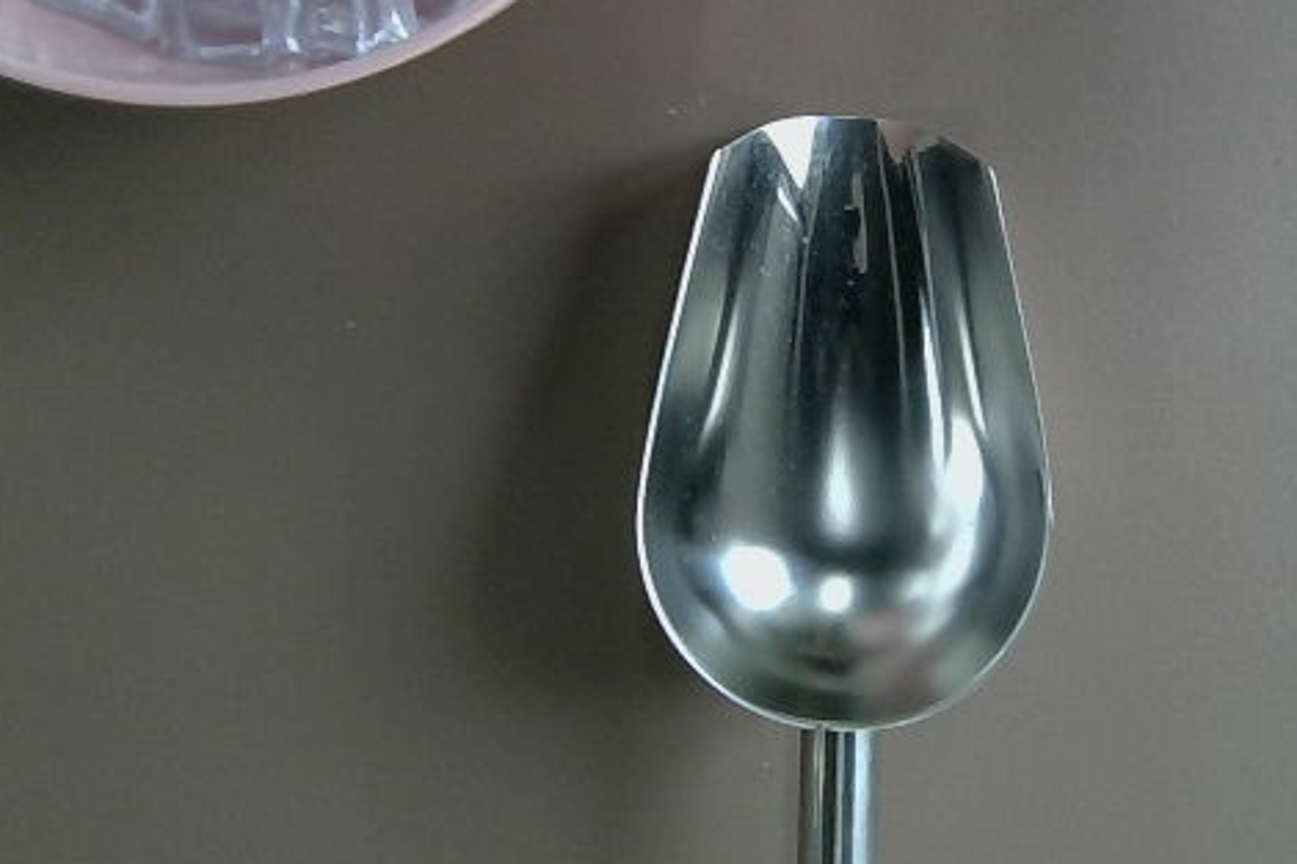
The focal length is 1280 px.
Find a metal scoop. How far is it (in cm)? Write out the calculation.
Location: (840, 512)
Opposite edges: (639, 506), (1039, 573)
Apparent size = sqrt((1039 - 639)**2 + (573 - 506)**2) = 406 px
Real size ~ 9.7 cm
Depth = focal length * real size / apparent size = 1280 * 9.7 / 406 = 30.6 cm
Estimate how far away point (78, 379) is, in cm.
33.3
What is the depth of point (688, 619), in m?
0.303
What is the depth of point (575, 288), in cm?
33.7
